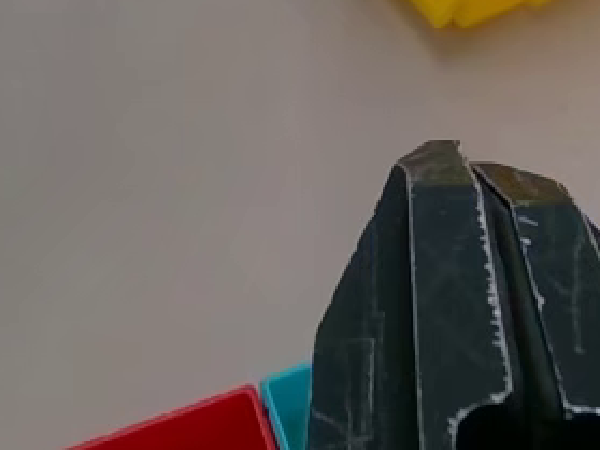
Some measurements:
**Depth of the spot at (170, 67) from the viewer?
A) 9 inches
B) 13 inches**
B

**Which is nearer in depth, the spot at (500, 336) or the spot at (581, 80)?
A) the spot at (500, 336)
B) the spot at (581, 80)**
A

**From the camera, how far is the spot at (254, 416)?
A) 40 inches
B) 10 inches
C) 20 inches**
B

